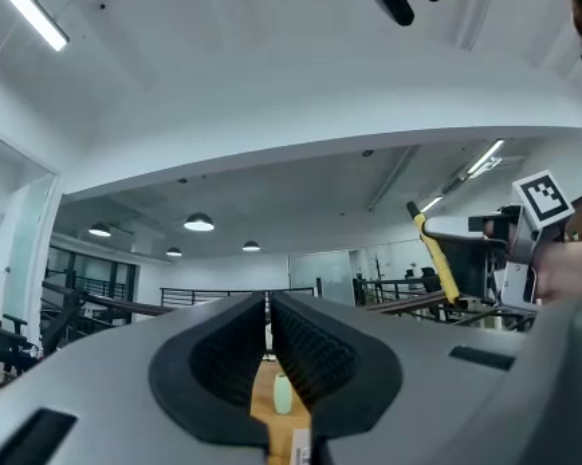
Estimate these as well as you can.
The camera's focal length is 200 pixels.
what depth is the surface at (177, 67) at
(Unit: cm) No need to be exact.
197 centimetres
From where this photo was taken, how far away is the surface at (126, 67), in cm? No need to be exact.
166 centimetres
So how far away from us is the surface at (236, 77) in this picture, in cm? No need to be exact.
187 centimetres
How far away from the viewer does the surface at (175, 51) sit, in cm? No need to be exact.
174 centimetres
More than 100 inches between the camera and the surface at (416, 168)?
yes
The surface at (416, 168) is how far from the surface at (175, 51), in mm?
6107 millimetres
